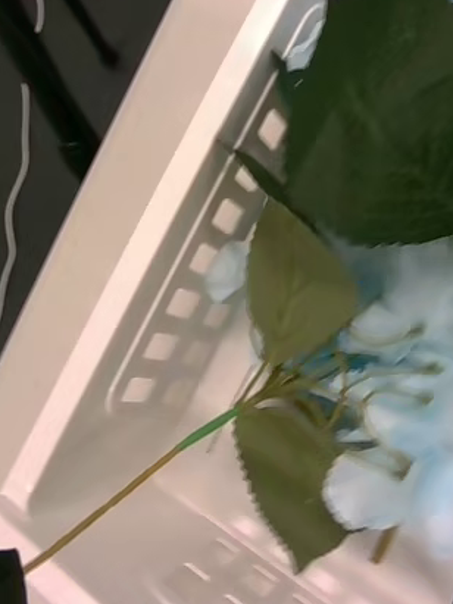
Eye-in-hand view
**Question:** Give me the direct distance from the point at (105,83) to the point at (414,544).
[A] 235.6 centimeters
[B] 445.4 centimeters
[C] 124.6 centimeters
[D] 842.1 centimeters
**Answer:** C

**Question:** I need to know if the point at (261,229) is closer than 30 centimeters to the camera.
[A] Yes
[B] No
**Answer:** A

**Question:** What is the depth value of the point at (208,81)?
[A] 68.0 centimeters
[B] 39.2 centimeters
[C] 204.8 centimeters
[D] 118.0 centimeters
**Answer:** B

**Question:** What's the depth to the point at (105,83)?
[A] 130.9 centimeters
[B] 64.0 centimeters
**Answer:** A

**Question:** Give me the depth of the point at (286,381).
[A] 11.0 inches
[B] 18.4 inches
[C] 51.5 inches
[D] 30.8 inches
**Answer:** A

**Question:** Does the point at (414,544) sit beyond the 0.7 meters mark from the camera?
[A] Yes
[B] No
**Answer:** B

